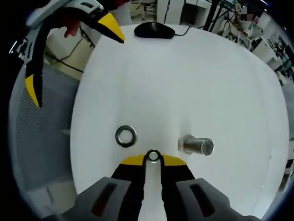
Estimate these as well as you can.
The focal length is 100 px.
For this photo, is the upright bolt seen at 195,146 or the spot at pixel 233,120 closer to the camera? The upright bolt seen at 195,146 is closer to the camera.
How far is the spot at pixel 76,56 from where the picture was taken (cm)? Close to 119.4 cm.
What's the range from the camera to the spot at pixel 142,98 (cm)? 17.0 cm, roughly.
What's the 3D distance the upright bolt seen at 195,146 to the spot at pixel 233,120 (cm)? Roughly 13.8 cm in a straight line.
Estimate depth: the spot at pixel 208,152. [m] Looks like 0.080 m.
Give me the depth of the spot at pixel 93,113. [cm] That's 16.8 cm.
